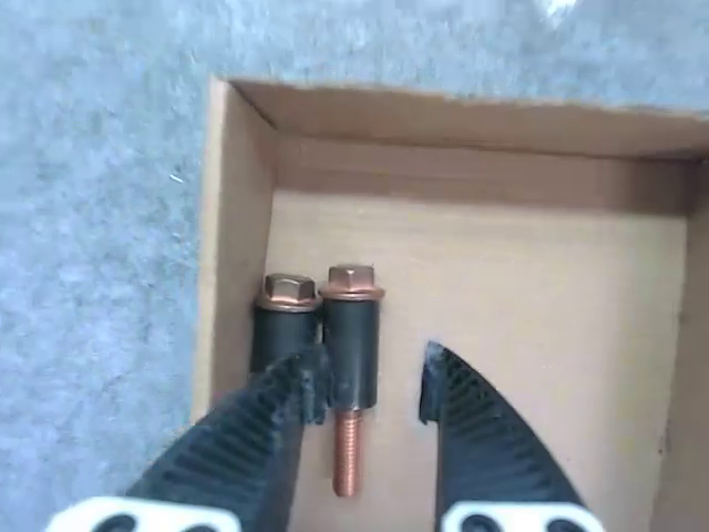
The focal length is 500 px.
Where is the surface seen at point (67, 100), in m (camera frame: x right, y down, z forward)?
(-0.096, -0.053, 0.160)

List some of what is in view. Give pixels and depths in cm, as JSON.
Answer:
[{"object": "cardboard box", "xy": [238, 210], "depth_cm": 12.7}]

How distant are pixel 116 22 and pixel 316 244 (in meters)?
0.094

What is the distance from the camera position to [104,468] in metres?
0.169

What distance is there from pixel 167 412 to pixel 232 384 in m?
0.048

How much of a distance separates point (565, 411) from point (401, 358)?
5.8cm

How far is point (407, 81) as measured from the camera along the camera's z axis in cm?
16.1

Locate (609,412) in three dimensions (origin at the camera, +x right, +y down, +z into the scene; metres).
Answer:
(0.081, 0.049, 0.169)

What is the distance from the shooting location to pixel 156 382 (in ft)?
0.550

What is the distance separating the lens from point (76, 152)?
162mm

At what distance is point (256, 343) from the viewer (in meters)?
0.151

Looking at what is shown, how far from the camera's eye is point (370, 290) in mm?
148

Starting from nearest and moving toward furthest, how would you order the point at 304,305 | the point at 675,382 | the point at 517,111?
1. the point at 517,111
2. the point at 304,305
3. the point at 675,382

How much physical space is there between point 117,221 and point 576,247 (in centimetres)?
15.0

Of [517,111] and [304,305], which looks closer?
[517,111]

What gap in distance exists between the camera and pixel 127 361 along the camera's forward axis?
0.167 m

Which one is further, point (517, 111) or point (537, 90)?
point (537, 90)

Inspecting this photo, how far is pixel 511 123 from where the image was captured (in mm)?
131
